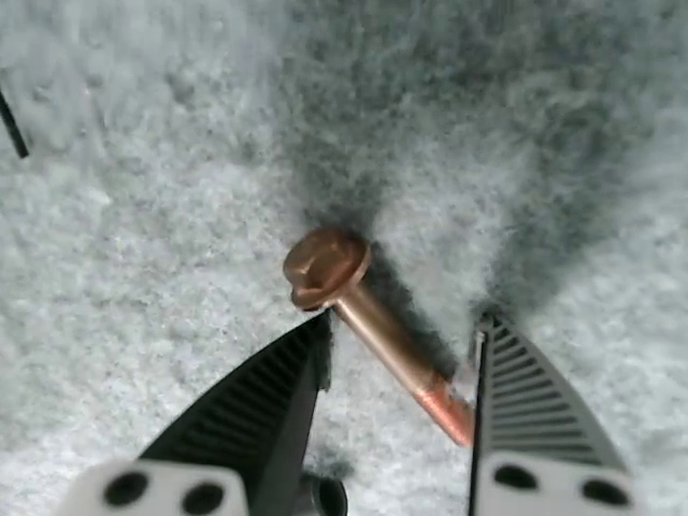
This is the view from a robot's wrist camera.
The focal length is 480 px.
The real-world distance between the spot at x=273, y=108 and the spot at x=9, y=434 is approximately 14.7 cm.
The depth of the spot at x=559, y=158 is 9.9 cm.
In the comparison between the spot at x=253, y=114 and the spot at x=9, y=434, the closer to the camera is the spot at x=253, y=114.
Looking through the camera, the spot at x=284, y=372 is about 10.9 cm away.
